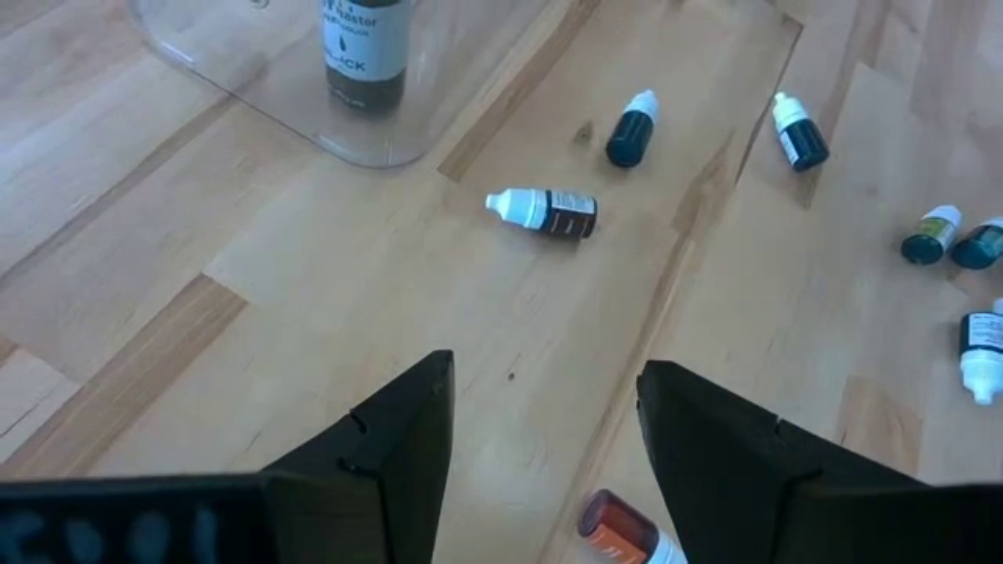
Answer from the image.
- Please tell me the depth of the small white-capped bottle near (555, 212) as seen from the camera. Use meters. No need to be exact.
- 0.22 meters.
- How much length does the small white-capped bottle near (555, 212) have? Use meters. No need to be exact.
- 0.05 meters.
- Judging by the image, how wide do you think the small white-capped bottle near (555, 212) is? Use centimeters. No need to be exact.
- 2 centimeters.
